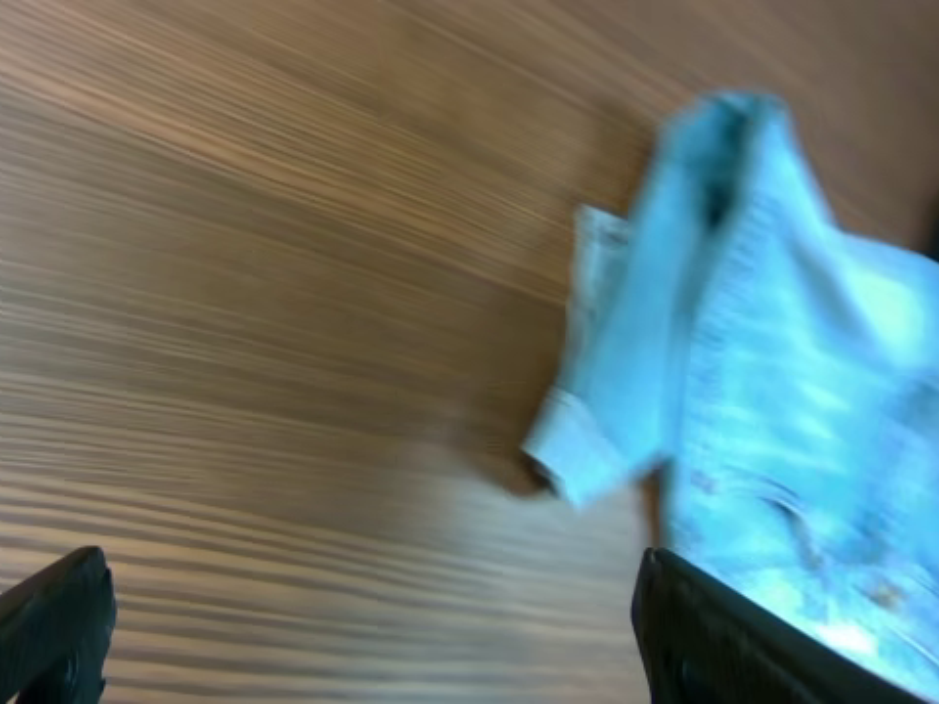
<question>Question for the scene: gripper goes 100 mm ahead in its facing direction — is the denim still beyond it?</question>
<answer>Yes</answer>
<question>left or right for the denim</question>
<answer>right</answer>
